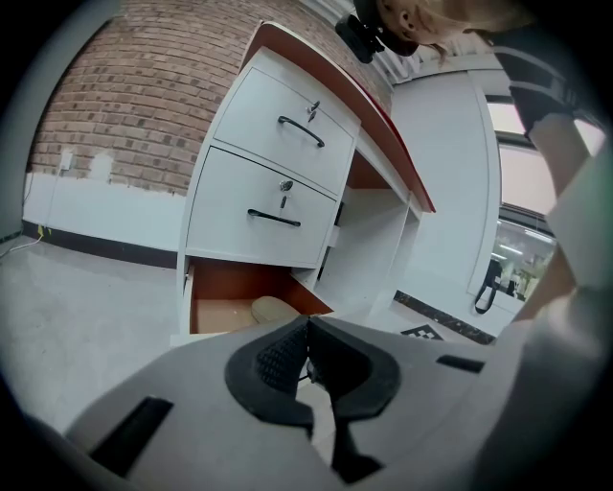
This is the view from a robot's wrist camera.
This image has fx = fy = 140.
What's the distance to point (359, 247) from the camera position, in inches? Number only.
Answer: 34.1
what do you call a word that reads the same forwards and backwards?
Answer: A palindrome
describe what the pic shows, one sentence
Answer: A fisheye view from a black-jawed gripper facing a white desk cabinet with its bottom drawer open and a beige object inside, with a brick wall behind and a person leaning in at the upper right.
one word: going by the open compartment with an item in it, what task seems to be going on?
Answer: Storing
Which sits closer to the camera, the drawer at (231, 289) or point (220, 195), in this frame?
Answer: point (220, 195)
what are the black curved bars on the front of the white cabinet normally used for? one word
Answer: Pulling
